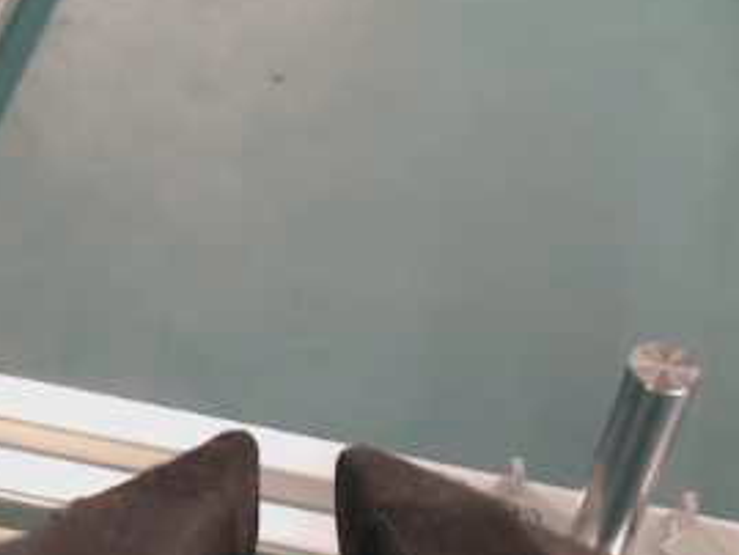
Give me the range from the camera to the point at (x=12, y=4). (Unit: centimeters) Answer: 47.2
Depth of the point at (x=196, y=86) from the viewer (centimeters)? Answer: 46.4
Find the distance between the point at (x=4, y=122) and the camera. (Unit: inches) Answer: 17.5
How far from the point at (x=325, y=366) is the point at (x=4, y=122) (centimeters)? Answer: 11.2
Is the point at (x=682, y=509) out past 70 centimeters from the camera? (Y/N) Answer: N
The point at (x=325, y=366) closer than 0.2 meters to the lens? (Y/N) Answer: N
